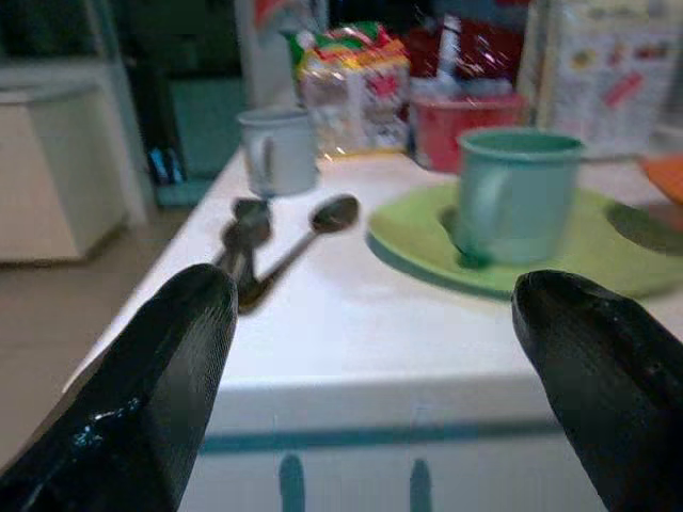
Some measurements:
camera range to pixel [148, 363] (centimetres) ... 6.3
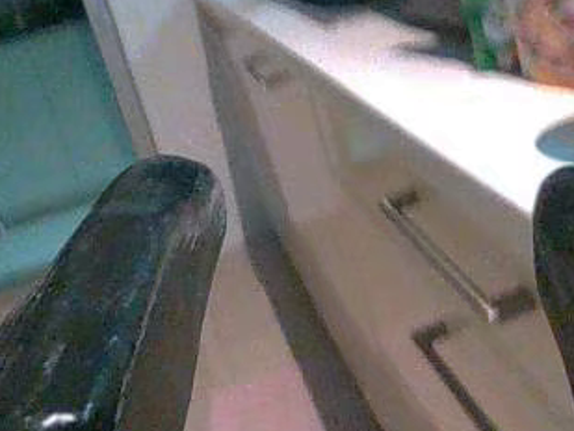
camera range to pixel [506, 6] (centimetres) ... 51.3
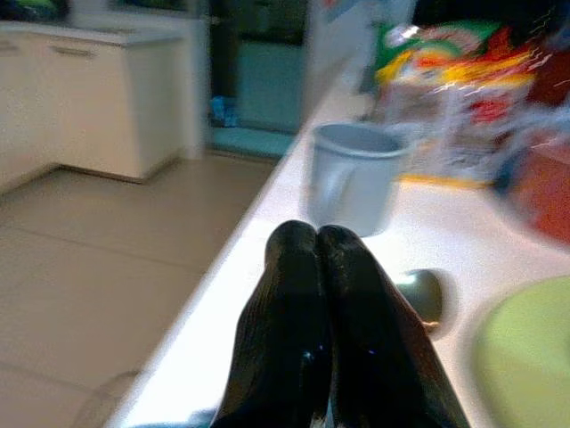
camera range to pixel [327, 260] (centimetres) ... 8.2
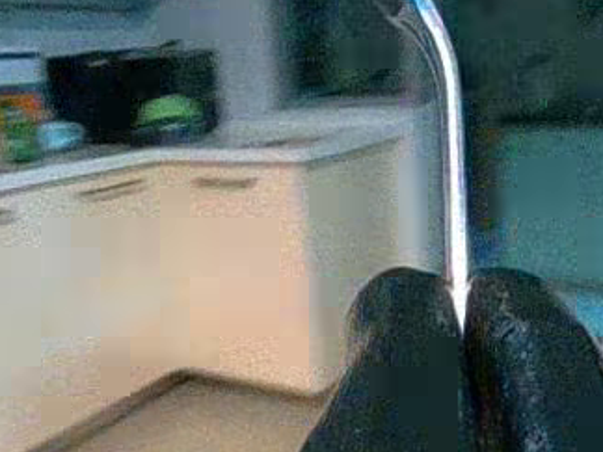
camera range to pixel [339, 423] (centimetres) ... 6.7
